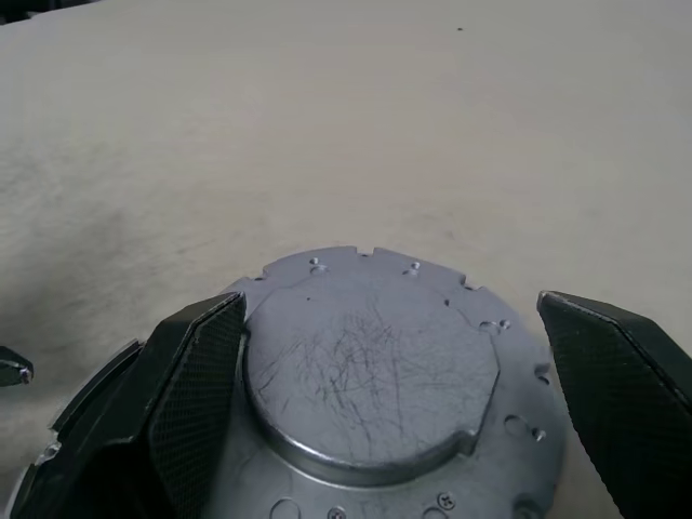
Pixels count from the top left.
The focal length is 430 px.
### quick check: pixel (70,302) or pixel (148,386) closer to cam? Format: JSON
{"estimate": "pixel (148,386)"}

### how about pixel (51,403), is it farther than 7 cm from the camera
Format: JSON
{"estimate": true}

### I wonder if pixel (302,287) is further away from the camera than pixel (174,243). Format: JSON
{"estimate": false}

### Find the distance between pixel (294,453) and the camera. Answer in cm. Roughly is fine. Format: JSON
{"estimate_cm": 8}

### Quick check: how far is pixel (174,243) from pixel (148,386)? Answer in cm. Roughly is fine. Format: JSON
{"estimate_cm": 10}

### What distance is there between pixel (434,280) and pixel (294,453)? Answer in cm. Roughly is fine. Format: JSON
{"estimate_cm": 6}

